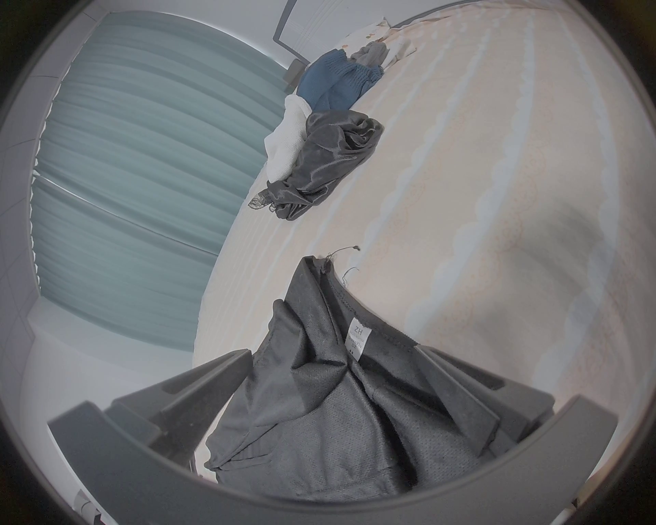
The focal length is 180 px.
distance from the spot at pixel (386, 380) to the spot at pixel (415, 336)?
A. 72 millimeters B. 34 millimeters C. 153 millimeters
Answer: B
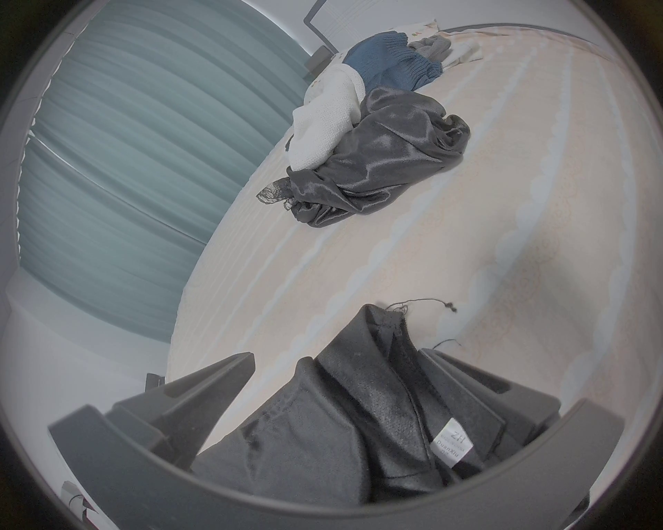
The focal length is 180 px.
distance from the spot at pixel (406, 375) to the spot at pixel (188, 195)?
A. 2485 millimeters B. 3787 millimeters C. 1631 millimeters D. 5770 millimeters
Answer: C
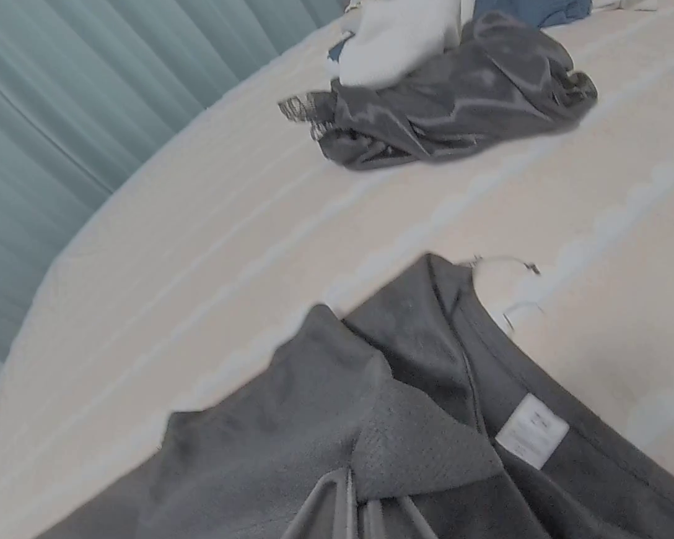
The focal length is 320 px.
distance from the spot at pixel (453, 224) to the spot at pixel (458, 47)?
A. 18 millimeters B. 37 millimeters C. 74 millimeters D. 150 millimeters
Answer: D
